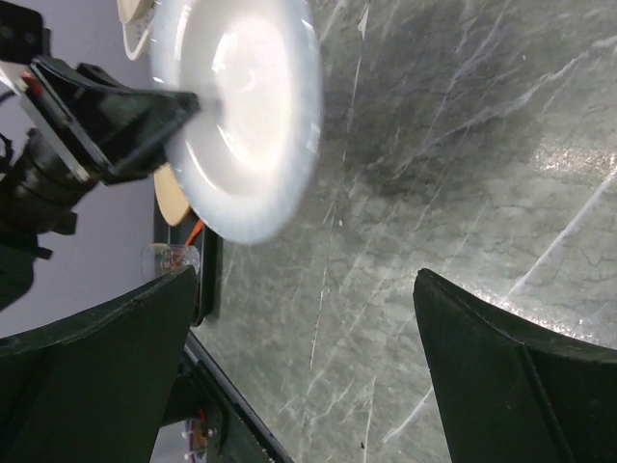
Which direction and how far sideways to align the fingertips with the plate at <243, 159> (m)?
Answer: left by 0.046 m
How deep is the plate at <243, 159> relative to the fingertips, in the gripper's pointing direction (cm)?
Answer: roughly 12.6 cm
